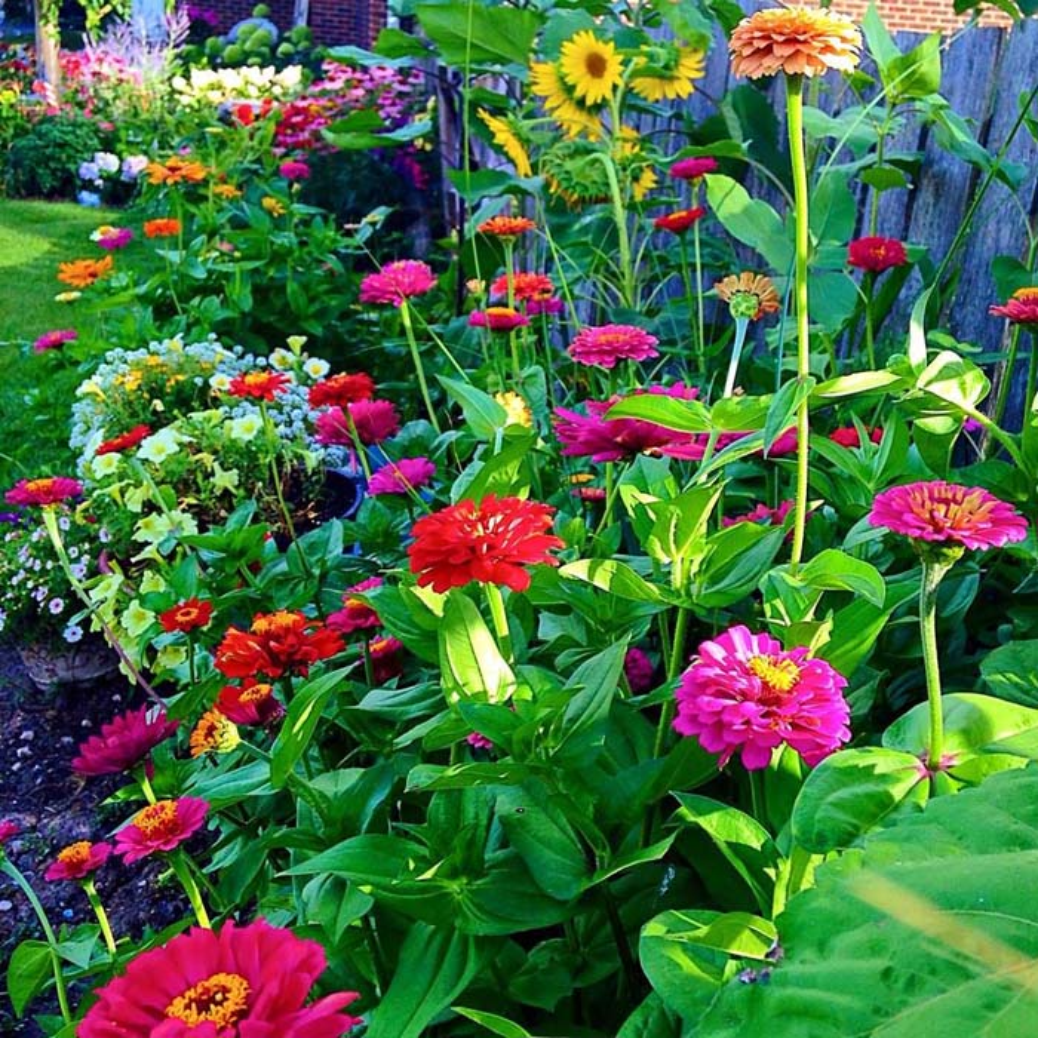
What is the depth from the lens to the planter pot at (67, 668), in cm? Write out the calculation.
Opposite edges: (24, 669), (115, 657)
True span parallel to the image plane ≈ 20.0 cm
Span in the image = sqrt((115 - 24)^2 + (669 - 657)^2) = 92 px
Focal length ≈ 1120 px
Depth = focal length * true span / span in the image = 1120 * 20.0 / 92 = 243.5 cm
